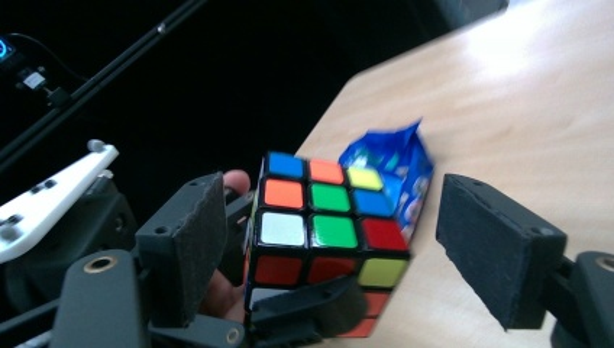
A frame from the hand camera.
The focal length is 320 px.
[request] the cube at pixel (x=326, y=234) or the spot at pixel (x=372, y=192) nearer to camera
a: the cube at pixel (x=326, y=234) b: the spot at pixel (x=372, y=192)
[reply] a
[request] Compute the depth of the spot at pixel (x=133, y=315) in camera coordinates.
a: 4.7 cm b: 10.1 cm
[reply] a
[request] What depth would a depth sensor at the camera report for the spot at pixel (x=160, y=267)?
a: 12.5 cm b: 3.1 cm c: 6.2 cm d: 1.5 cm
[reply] c
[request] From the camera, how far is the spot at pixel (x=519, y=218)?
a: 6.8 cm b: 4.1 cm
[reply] a
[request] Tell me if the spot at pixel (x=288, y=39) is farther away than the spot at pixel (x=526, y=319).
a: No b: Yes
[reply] b
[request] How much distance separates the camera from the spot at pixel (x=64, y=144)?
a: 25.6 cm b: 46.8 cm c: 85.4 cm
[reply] c
